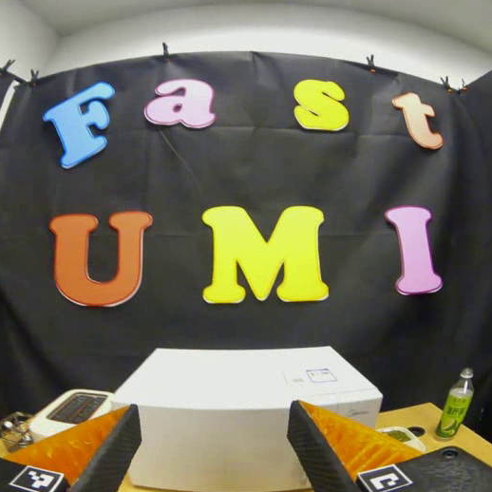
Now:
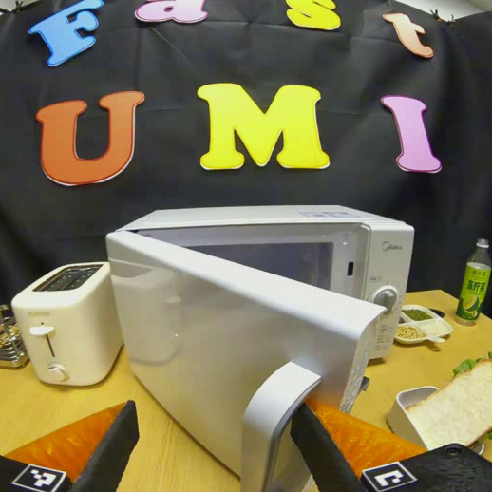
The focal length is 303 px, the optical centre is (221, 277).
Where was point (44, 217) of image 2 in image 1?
[55, 330]
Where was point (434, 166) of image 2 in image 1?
[434, 285]
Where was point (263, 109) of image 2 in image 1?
[265, 237]
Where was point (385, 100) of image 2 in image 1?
[389, 214]
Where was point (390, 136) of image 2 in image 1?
[392, 256]
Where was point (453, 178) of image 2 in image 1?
[455, 286]
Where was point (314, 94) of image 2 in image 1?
[318, 216]
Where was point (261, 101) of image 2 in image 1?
[264, 227]
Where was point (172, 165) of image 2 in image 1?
[177, 294]
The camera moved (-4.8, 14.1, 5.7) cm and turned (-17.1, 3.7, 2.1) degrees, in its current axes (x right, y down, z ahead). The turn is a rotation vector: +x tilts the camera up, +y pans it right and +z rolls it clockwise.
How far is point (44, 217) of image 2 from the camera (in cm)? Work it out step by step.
Same point in image 1: (55, 330)
Lens distortion: too large to triangulate
Depth by eye ≈ 68.7 cm
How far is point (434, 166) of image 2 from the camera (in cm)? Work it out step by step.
Same point in image 1: (434, 285)
Lens distortion: too large to triangulate
Depth by eye ≈ 69.1 cm
